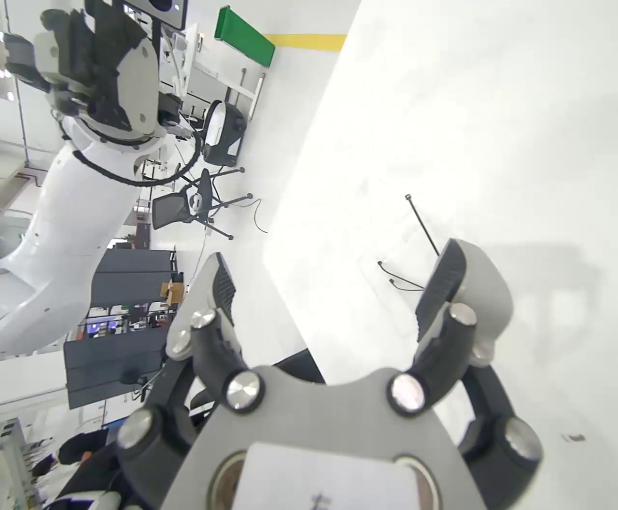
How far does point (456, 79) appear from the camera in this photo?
0.722 feet

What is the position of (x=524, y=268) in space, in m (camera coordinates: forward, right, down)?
(0.170, 0.155, 0.024)

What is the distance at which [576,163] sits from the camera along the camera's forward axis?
15.5cm

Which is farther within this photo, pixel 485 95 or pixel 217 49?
pixel 217 49

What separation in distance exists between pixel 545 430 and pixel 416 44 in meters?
0.39

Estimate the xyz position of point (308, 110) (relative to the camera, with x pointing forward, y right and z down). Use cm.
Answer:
(162.1, -14.2, -97.1)

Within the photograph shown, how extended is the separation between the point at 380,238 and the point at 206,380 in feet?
0.77

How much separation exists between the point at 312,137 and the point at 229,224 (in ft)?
8.58

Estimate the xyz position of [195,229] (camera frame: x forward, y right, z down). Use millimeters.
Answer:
(3811, -2352, -161)

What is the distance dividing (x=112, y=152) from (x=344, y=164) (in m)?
0.27

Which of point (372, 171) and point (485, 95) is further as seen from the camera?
point (372, 171)

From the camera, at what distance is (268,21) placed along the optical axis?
2158 mm

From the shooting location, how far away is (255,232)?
215.4 centimetres

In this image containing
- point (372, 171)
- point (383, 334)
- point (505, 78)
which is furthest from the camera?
point (372, 171)

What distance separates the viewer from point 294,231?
413 mm

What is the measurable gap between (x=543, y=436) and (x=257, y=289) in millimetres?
2064

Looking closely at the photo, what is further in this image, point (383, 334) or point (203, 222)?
point (203, 222)

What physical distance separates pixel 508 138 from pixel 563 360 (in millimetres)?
175

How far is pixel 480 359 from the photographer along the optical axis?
0.07 meters

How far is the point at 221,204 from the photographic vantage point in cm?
246.4

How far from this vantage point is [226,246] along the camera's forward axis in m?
2.74

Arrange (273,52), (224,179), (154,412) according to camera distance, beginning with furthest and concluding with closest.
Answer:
(224,179), (273,52), (154,412)

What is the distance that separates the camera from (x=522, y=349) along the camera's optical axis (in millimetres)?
167
